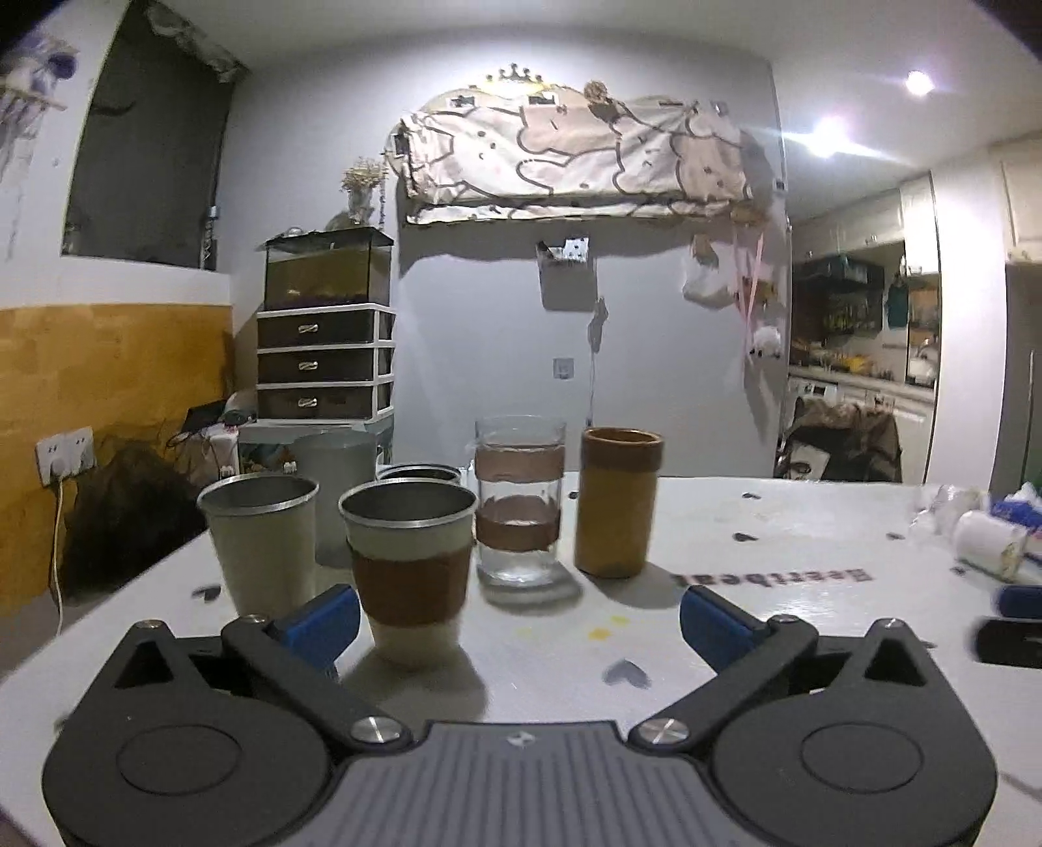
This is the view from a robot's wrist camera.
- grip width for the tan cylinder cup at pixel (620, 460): 0.064 m.
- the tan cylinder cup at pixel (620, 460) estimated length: 0.129 m.
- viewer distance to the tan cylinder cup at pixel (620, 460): 0.383 m.
